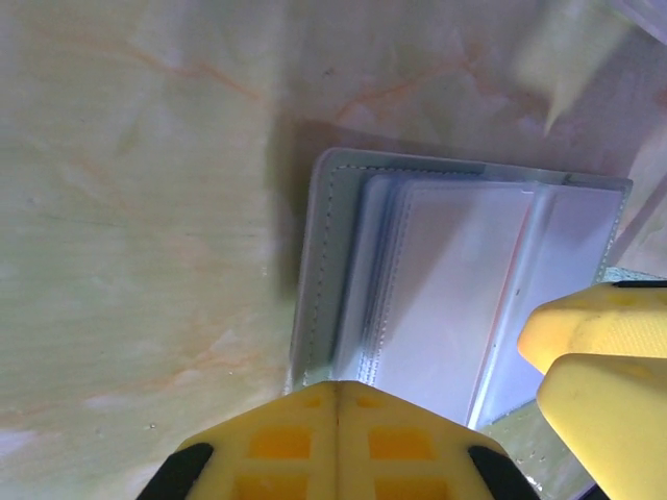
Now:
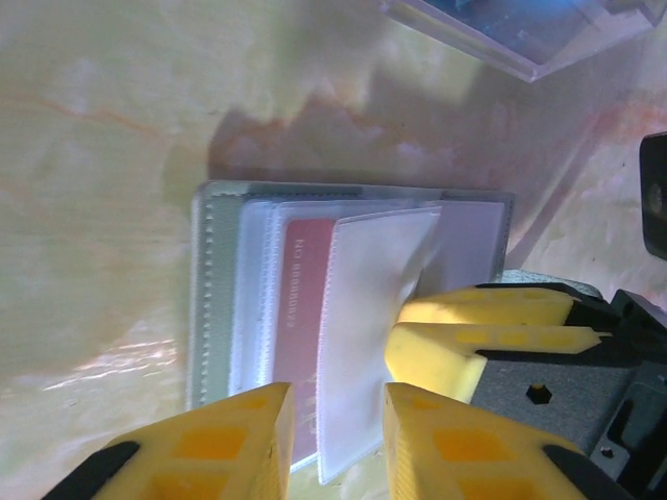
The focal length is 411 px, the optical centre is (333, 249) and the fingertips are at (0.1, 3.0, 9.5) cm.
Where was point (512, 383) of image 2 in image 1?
out of view
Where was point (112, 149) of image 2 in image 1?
[208, 117]
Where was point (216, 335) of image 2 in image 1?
[320, 346]
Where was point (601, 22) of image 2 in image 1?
out of view
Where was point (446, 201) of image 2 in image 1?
[567, 187]
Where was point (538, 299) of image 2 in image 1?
out of view
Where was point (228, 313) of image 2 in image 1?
[338, 314]
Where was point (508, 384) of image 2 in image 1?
out of view
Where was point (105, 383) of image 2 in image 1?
[187, 406]
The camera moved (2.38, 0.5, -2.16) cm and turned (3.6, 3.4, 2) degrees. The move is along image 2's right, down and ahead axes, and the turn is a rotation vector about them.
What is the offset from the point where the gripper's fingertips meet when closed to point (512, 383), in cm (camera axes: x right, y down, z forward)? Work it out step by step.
In image 1: out of view, so can't triangulate
Estimated depth ≈ 11.1 cm
Right of the camera = (x − centre x) × depth / focal length = (512 − 333) × 11.1 / 411 = 4.8 cm
Down from the camera = (y − centre y) × depth / focal length = (383 − 249) × 11.1 / 411 = 3.6 cm
From the fingertips = (right, down, depth) − fingertips = (4.8, 3.6, 11.1) − (0.1, 3.0, 9.5) = (4.7, 0.6, 1.6) cm
Between the fingers? maybe
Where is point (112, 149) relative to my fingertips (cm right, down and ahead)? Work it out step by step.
In image 1: (208, 117)
Lens distortion: small
With the camera's turn undone = (208, 117) rotated by (-3.6, -3.4, -2) degrees = (179, 147)
Parallax in x = 179 − 112 = 67 px
Pixels from centre = 179 − 333 = -154 px
Depth = (focal length × move right − pixels from centre × move ahead) / parallax = (411 × 2.38 − (-154) × (-2.16)) / 67 = (978.18 − 332.64) / 67 = 645.54 / 67 = 9.6 cm
Right of the camera = (x − centre x) × depth / focal length = (112 − 333) × 9.6 / 411 = -5.2 cm
Down from the camera = (y − centre y) × depth / focal length = (149 − 249) × 9.6 / 411 = -2.3 cm
From the fingertips = (right, down, depth) − fingertips = (-5.2, -2.3, 9.6) − (0.1, 3.0, 9.5) = (-5.3, -5.3, 0.1) cm
Between the fingers? no
